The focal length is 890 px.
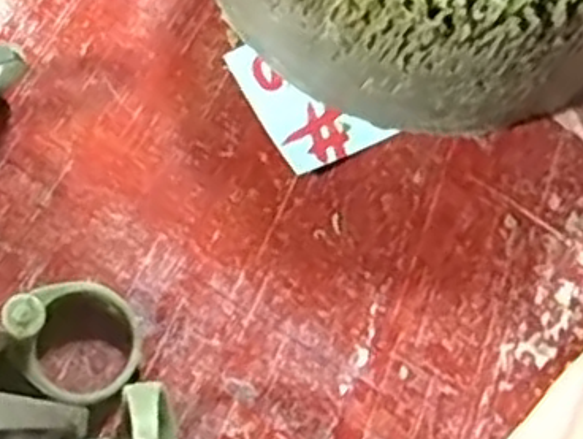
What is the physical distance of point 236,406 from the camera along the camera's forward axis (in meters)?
0.193

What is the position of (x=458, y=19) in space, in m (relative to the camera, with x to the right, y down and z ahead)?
(0.033, -0.040, 0.179)

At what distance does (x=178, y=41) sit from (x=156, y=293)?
6.4 centimetres

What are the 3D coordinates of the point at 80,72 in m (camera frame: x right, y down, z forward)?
(-0.052, -0.036, 0.214)

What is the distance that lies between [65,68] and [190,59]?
1.23 inches

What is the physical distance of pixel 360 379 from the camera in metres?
0.197

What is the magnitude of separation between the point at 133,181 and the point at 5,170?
0.031 meters

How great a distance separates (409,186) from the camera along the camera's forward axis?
211 mm

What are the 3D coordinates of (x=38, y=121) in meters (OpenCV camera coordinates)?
(-0.061, -0.024, 0.209)

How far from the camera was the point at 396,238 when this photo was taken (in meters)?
0.207

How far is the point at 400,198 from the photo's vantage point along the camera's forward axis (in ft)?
0.688

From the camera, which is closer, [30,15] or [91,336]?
[91,336]

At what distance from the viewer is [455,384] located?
0.198 m

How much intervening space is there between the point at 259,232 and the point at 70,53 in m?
0.066

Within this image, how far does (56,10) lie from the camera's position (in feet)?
0.716

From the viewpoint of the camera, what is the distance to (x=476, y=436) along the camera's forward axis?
195 millimetres

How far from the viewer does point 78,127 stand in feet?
0.688

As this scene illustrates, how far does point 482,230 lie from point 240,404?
0.221 feet

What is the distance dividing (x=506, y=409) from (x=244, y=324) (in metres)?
0.057
